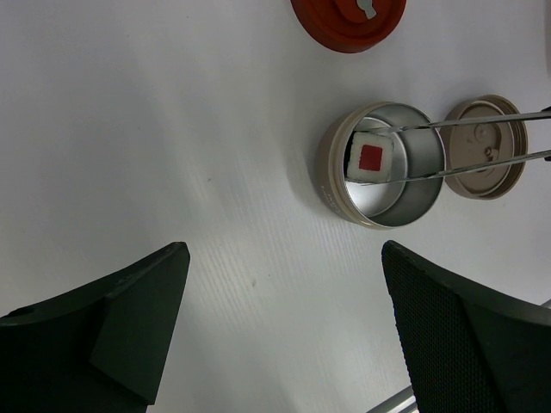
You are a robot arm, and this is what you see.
How long would a straight line from the red lid at pixel (349,15) to the brown lid at pixel (486,146) be?
A) 12.4cm
B) 22.1cm
B) 22.1cm
How long would a straight line from the open round steel tin at pixel (420,144) to the spot at pixel (471,208) be?
A) 7.7cm
B) 12.6cm
B) 12.6cm
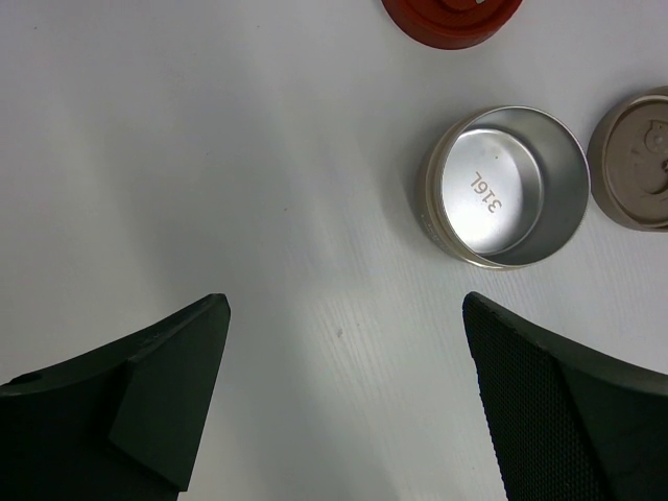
How long would a straight line from the silver tin at pixel (506,188) to the spot at pixel (382,125) be?
A) 11.1cm
B) 16.1cm
C) 7.6cm
D) 23.4cm
A) 11.1cm
How long would a straight line from the spot at pixel (141,306) to the spot at pixel (300,118) be?
A) 4.9cm
B) 9.5cm
C) 18.3cm
D) 35.4cm
C) 18.3cm
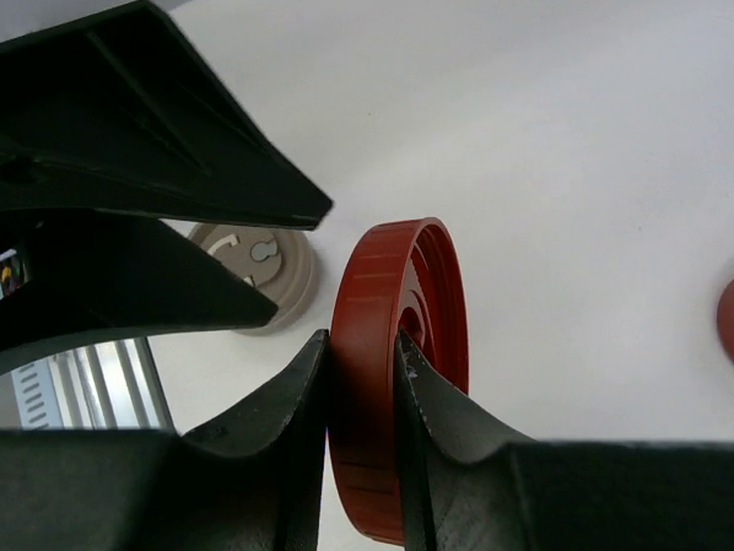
How long would a straight line from the spot at pixel (303,131) to the spot at pixel (648,265) be?
A) 12.4cm
B) 21.3cm
C) 36.6cm
C) 36.6cm
How long would a straight line from the spot at pixel (659,280) to the spot at pixel (631,194) be?
A) 4.0cm
B) 40.5cm
C) 18.7cm
D) 8.6cm
D) 8.6cm
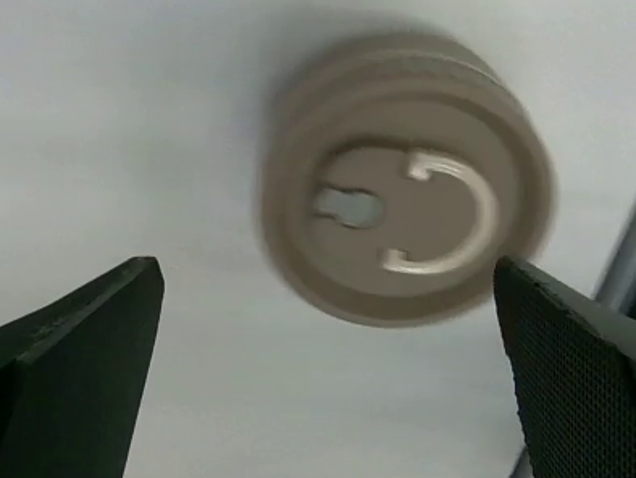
How long would a straight line from the beige tin at pixel (407,180) to the spot at pixel (231,29) be?
A) 2.5cm
B) 5.0cm
C) 1.3cm
D) 9.9cm
D) 9.9cm
How long would a straight line from the spot at pixel (317,477) to the spot at pixel (25,470) be?
A) 64.8cm
B) 110.4cm
C) 38.0cm
D) 22.3cm
C) 38.0cm
